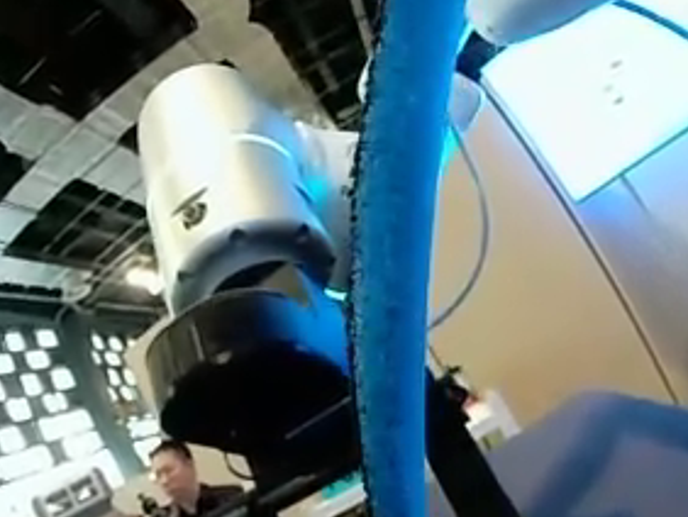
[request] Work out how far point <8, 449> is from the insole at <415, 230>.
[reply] roughly 7.16 m
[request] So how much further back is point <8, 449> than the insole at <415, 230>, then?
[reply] roughly 5.20 m
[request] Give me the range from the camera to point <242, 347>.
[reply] roughly 0.17 m
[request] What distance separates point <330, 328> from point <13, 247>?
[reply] roughly 7.14 m
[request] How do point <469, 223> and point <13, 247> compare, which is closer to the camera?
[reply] point <469, 223>
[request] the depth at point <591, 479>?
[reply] roughly 0.49 m
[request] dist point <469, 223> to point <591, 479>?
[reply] roughly 1.67 m
